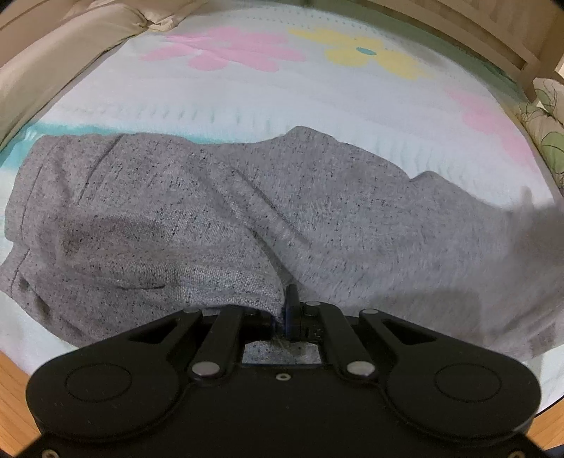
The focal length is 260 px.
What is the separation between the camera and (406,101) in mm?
415

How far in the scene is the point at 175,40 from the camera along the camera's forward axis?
0.42 meters

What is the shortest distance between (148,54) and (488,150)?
716 millimetres

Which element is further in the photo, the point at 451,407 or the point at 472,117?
the point at 472,117

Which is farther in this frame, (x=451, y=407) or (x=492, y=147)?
(x=492, y=147)

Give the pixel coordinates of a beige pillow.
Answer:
[60,53]

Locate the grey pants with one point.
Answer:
[219, 218]

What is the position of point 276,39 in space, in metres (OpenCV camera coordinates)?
(-0.016, -0.440, 0.460)

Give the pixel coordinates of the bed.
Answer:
[247, 102]

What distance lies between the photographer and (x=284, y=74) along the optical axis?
38.3 centimetres

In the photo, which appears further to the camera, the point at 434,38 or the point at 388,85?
the point at 434,38

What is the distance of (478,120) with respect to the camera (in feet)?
1.51

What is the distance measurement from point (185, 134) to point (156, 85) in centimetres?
14.7

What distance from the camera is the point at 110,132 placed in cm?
26.5

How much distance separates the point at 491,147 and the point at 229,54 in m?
0.57

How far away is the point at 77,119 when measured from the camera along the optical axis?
265mm

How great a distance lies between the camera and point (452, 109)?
1.470ft

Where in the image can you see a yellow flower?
(370, 56)

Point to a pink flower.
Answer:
[226, 53]

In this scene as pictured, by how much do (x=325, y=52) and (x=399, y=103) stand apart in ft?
0.67

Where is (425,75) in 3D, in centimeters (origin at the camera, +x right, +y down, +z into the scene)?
(36.3, -41.7, 50.5)

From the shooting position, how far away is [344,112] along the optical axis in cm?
35.3
